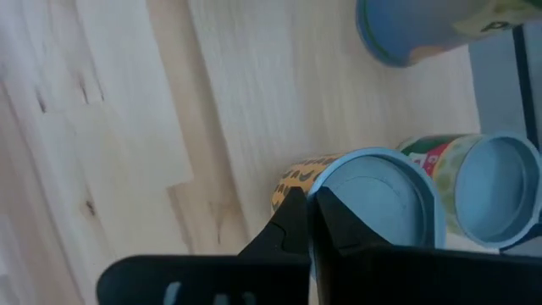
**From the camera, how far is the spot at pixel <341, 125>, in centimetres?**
around 19.0 cm

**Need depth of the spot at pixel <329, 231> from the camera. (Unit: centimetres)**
around 6.8 cm

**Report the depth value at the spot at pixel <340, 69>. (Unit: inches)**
around 7.4 in

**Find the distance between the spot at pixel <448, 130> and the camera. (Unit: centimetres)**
around 21.5 cm

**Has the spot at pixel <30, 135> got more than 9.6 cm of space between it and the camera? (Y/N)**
Y

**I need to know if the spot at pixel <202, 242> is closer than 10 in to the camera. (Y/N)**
Y

